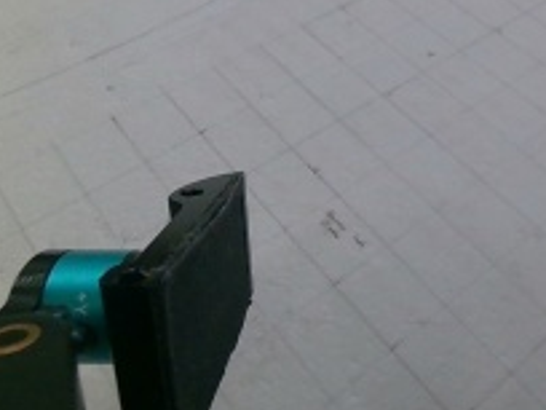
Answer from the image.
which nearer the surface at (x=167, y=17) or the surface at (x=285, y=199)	the surface at (x=285, y=199)
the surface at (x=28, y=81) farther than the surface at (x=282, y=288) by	2.1in
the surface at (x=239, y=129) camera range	7.8in
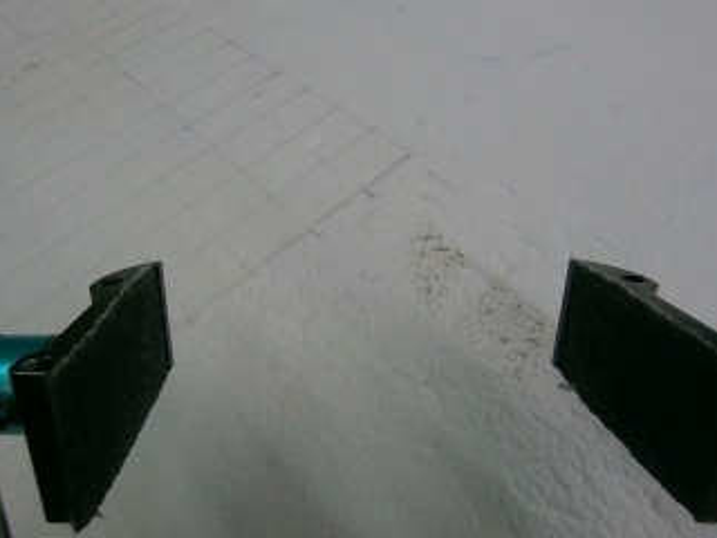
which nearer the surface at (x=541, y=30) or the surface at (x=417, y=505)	the surface at (x=417, y=505)
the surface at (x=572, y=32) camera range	8.4in
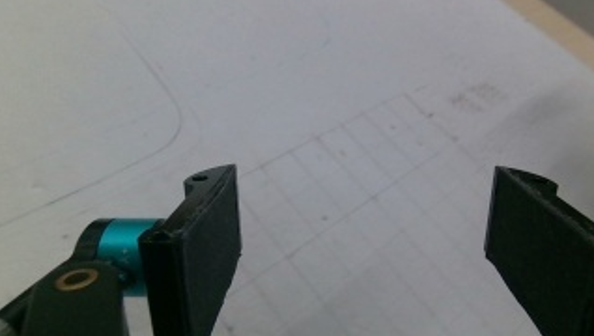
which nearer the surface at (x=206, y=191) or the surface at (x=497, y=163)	the surface at (x=206, y=191)
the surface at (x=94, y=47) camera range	9.6in
